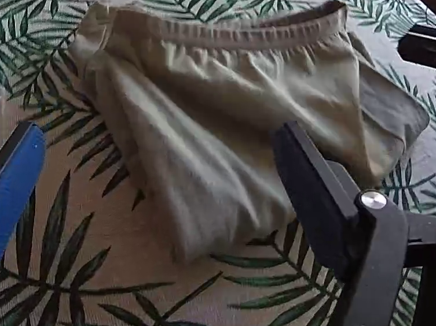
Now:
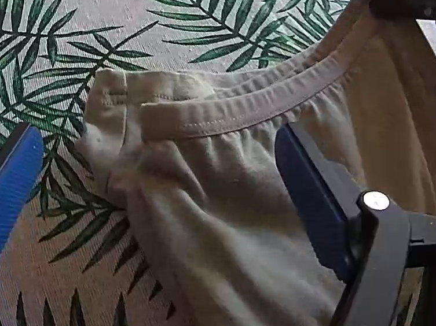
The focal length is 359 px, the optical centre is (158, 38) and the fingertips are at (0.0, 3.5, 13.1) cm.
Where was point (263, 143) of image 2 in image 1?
[195, 60]
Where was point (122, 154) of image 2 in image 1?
[98, 51]
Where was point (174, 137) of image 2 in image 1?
[134, 34]
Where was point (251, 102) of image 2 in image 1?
[197, 30]
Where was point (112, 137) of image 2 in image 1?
[93, 42]
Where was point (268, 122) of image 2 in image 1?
[204, 49]
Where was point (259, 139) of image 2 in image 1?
[192, 56]
